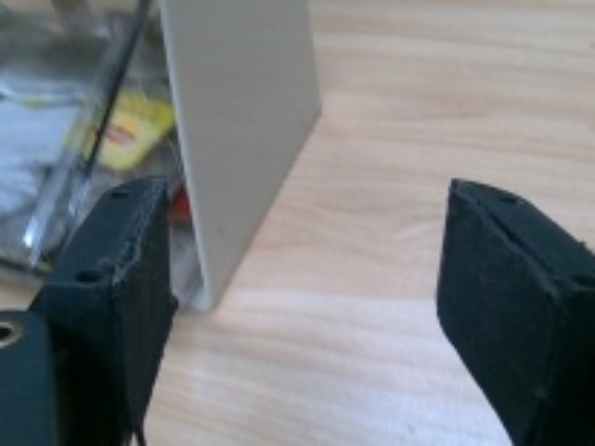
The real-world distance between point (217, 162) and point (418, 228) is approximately 3.5 inches.
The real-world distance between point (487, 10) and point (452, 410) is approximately 9.3 inches.
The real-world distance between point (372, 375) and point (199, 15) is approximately 5.2 inches.
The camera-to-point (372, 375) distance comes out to 8.5 inches.
